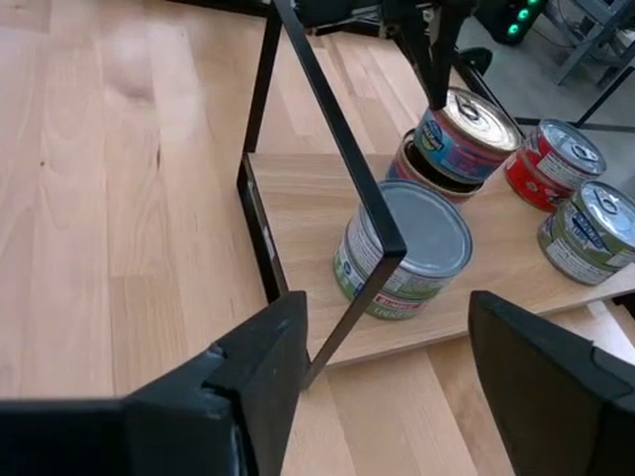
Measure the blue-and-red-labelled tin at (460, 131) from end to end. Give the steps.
True span ≈ 6.7 cm
Opposite edges: (439, 110), (496, 167)
Span in the image = √((496 - 439)² + (167 - 110)²) = 81 px
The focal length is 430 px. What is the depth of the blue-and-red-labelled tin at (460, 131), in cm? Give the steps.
Depth = focal length · true span / span in the image = 430 · 6.7 / 81 = 35.6 cm
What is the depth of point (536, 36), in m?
3.724
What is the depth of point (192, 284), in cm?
32.9
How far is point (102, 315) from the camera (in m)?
0.292
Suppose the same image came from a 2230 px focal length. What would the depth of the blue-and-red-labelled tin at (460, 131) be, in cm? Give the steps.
Depth = focal length · true span / span in the image = 2230 · 6.7 / 81 = 184.5 cm
